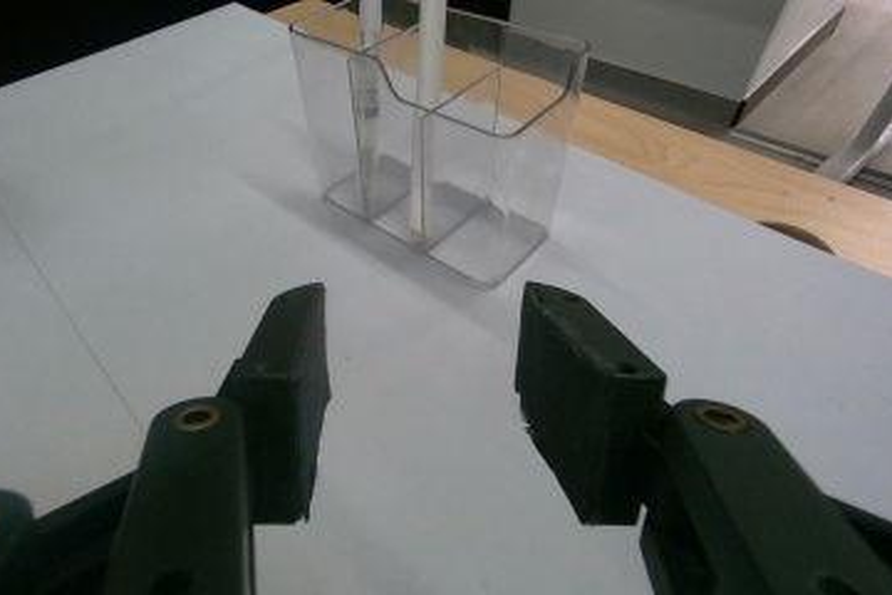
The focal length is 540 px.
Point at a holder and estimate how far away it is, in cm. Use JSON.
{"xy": [442, 137], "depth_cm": 22.3}
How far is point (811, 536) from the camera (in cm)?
5.0
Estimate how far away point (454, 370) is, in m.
0.24
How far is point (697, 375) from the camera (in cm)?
22.6
